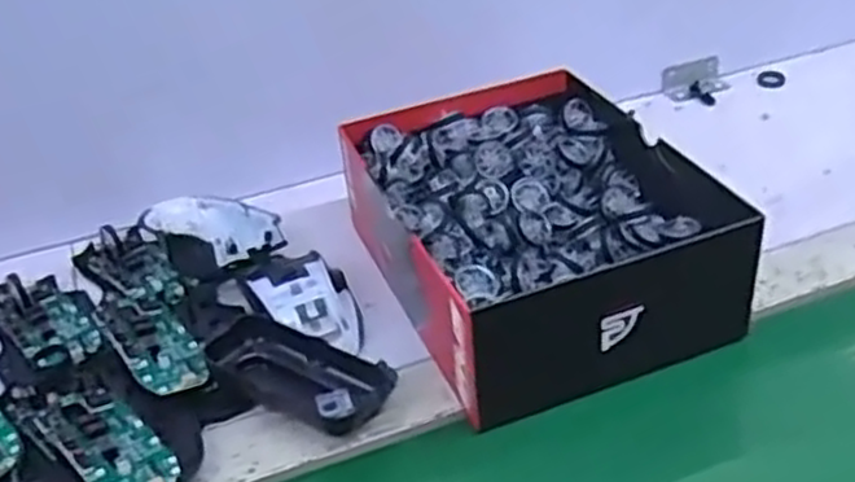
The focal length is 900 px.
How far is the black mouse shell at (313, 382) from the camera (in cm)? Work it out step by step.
Edges: (208, 344), (381, 408)
Physical size: about 11.3 cm
Apparent size = sqrt((381 - 208)^2 + (408 - 344)^2) = 184 px
Depth = focal length * physical size / apparent size = 900 * 11.3 / 184 = 55.3 cm
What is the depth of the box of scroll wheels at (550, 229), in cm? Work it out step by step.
Edges: (417, 334), (760, 213)
Physical size: about 24.3 cm
Apparent size = sqrt((760 - 417)^2 + (334 - 213)^2) = 364 px
Depth = focal length * physical size / apparent size = 900 * 24.3 / 364 = 60.1 cm
